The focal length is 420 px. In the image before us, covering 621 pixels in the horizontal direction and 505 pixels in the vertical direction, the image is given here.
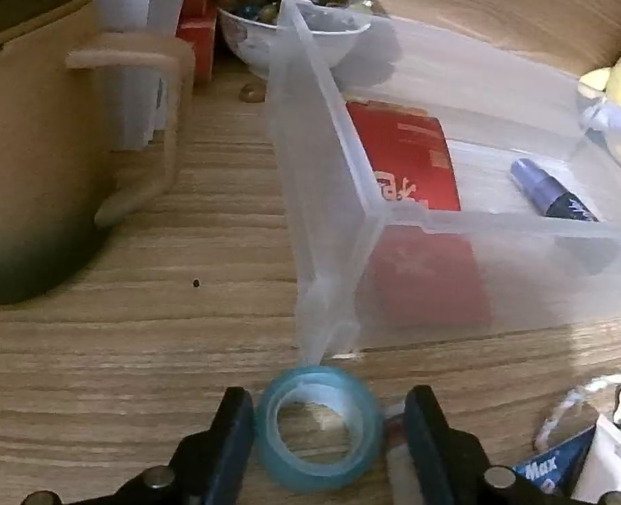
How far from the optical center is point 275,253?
178 mm

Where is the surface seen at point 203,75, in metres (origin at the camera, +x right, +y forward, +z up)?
(-0.066, 0.236, 0.110)

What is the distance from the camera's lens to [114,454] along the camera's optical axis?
0.11 metres

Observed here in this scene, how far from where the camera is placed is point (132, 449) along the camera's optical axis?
0.11 meters

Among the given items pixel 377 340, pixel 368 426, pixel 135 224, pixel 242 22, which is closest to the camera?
pixel 368 426

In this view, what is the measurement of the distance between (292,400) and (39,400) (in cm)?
9.0

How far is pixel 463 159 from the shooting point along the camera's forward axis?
0.26 m

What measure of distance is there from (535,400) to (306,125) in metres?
0.15

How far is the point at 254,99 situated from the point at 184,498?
23.8cm

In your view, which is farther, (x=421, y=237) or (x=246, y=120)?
(x=246, y=120)

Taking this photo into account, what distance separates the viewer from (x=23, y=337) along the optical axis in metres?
0.13

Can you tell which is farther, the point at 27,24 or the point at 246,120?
the point at 246,120

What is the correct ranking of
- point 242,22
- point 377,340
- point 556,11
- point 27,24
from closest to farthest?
point 27,24, point 377,340, point 242,22, point 556,11

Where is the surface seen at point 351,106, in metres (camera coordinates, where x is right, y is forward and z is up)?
(0.021, 0.210, 0.077)

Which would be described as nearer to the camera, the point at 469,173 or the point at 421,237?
the point at 421,237

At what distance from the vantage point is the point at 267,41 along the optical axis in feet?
0.77

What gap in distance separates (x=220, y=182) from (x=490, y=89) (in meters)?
0.18

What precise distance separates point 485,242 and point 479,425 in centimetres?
8.1

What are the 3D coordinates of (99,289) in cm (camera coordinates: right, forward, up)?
(-8.4, 15.0, -1.3)

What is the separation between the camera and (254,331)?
5.98 inches

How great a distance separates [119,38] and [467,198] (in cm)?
19.9

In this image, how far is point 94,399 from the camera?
0.400ft

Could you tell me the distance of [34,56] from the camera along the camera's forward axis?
0.08 meters
